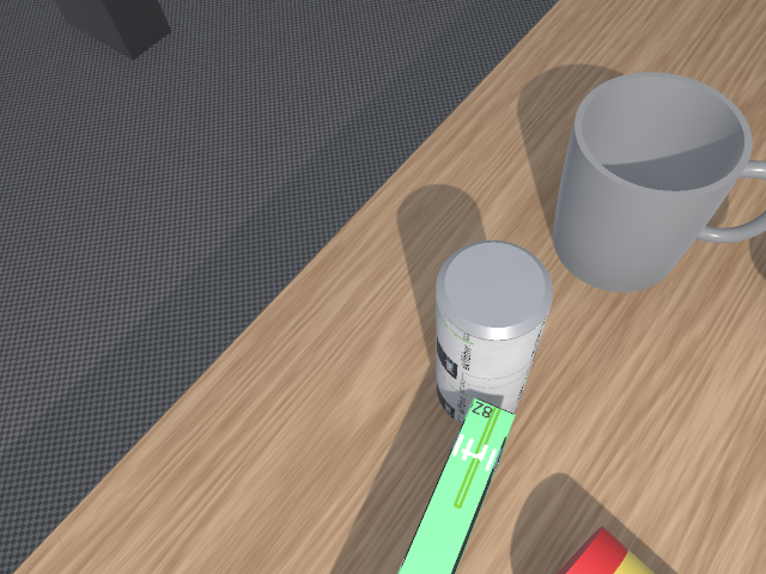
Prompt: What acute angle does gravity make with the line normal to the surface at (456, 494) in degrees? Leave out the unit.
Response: 0

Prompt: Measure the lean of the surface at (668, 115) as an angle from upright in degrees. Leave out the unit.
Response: 1

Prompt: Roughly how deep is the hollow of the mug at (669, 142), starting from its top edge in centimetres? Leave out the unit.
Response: 10.5

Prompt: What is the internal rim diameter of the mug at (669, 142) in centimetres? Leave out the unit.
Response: 8.7

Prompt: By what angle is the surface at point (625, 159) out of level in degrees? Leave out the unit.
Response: 87

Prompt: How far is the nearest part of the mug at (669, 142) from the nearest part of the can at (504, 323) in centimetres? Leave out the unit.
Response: 7.8

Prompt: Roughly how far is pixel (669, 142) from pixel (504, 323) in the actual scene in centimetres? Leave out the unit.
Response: 22.1

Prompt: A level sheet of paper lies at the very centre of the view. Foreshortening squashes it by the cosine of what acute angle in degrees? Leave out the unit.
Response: 31

